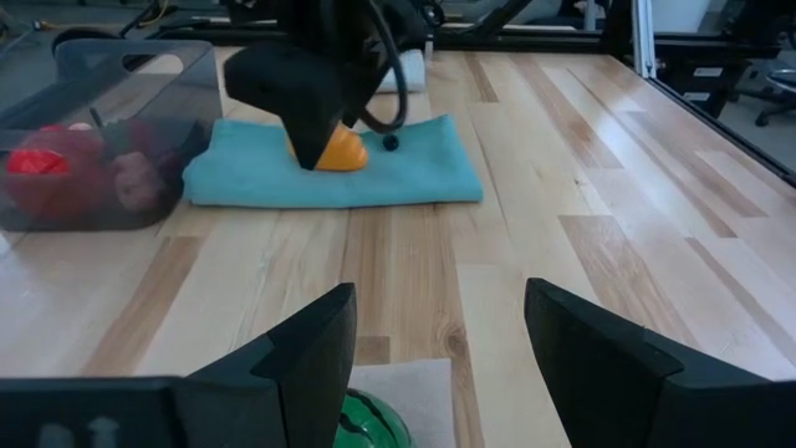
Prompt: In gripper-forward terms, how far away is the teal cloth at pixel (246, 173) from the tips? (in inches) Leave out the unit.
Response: 8.8

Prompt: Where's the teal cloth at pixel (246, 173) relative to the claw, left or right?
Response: left

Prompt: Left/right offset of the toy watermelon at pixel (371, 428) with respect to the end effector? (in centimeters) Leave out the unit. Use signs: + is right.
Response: -1.9

